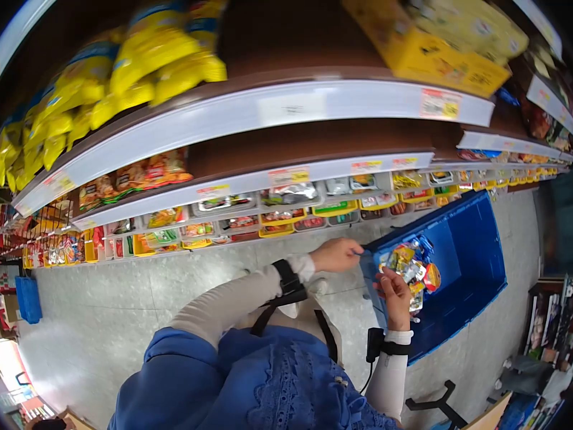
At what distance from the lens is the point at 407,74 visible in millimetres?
168

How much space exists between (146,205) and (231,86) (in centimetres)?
32.5

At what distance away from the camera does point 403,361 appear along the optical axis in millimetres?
320

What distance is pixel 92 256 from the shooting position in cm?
107.5

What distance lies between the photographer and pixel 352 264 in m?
0.39

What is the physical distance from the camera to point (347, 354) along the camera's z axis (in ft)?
3.85

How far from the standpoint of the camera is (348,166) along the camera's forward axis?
15.28 inches

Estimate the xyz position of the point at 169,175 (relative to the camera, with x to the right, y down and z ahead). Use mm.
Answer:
(-201, -69, 337)

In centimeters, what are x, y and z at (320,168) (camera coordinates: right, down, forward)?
(6.2, -8.4, 38.9)

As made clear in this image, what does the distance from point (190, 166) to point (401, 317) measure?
0.51 meters

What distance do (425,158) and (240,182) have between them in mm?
382

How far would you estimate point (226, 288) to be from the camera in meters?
0.30

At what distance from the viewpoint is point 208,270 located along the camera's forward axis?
130.5 centimetres

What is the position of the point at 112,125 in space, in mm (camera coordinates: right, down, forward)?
(-193, -103, 173)

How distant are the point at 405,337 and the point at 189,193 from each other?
50.9 centimetres

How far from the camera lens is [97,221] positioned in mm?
389
